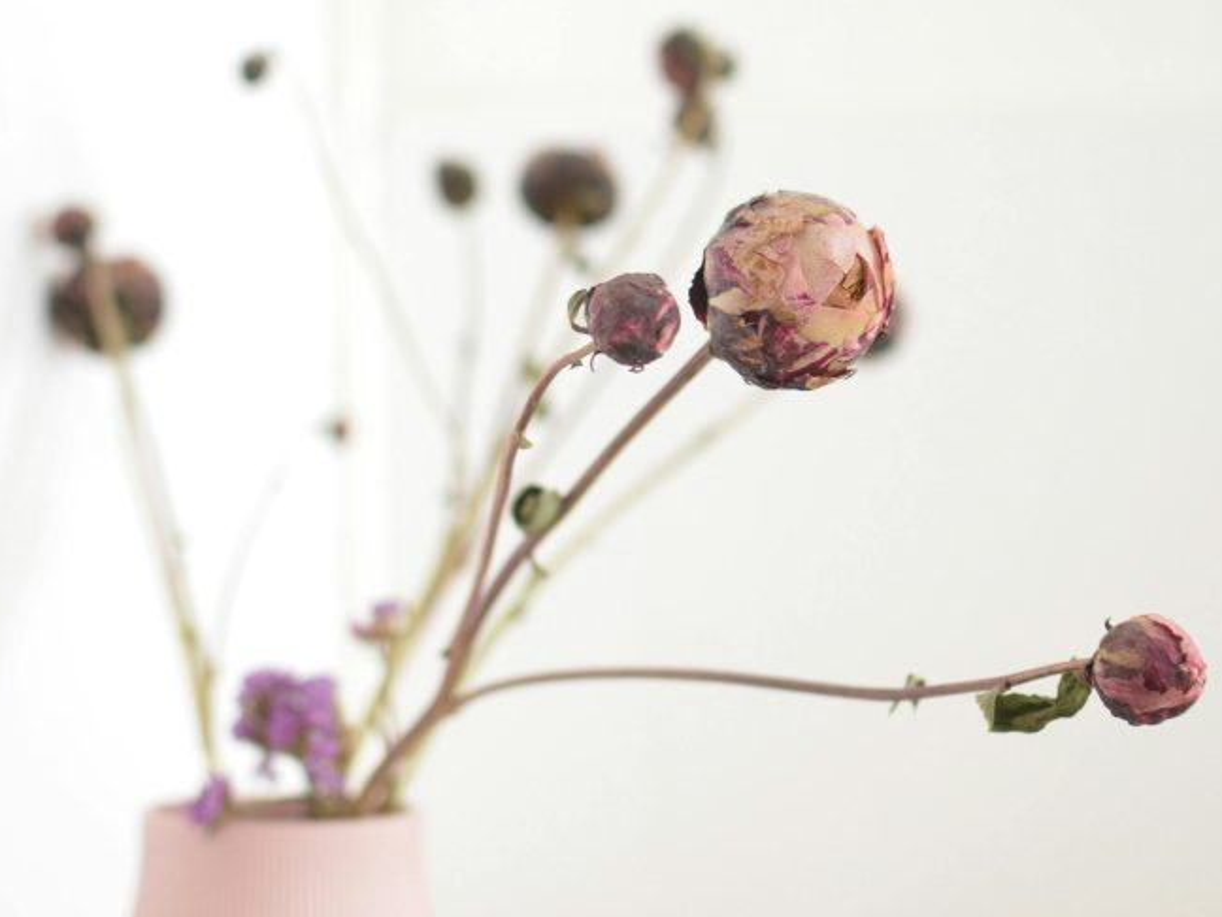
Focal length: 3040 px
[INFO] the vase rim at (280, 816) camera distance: 69.5 centimeters
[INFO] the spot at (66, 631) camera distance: 77.1 centimeters
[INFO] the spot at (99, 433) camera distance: 79.6 centimeters
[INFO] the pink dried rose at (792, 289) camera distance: 48.5 centimeters
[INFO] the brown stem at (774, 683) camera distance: 55.7 centimeters
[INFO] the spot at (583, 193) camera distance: 75.5 centimeters
